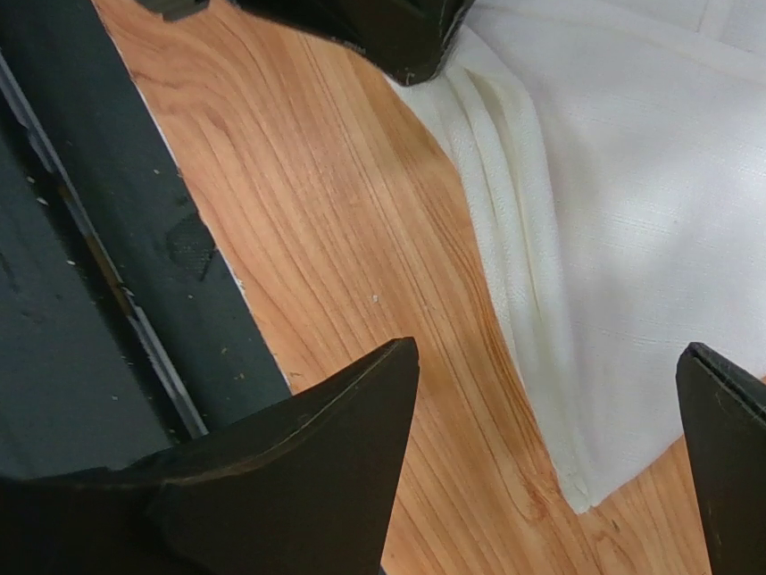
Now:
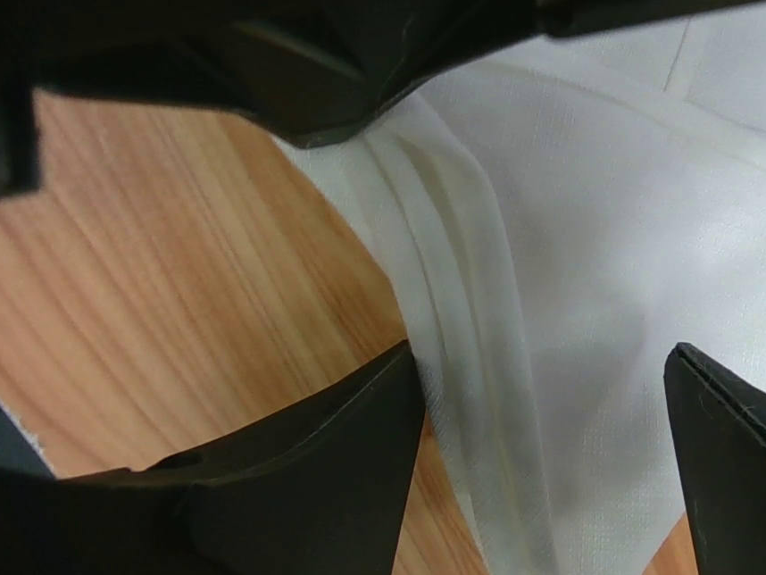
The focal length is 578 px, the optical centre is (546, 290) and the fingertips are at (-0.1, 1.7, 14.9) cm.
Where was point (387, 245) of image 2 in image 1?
[468, 179]
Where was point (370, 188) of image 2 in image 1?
[454, 122]
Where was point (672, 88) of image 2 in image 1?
[705, 30]
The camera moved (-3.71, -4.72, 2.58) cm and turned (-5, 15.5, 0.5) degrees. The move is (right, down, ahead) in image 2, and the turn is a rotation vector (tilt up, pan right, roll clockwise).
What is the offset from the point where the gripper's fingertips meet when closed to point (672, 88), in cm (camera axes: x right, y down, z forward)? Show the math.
Same point in image 1: (705, 30)
Lens distortion: small
Without the rotation = (705, 30) rotated by (5, -15.5, -0.5) degrees = (546, -23)
Disparity in x = 546 - 672 = -126 px
Pixels from centre = 546 - 546 = 0 px
Depth = (focal length * move right - pixels from centre * move ahead) / disparity = (578 * (-3.71) - 0 * 2.58) / (-126) = (-2144.38 - 0) / (-126) = -2144.38 / (-126) = 17.0 cm
Right of the camera = (x - centre x) * depth / focal length = (672 - 546) * 17.0 / 578 = 3.7 cm
Down from the camera = (y - centre y) * depth / focal length = (88 - 290) * 17.0 / 578 = -5.9 cm
From the fingertips = (right, down, depth) - fingertips = (3.7, -5.9, 17.0) - (-0.1, 1.7, 14.9) = (3.8, -7.6, 2.1) cm
Is that point where the fingertips would close? no
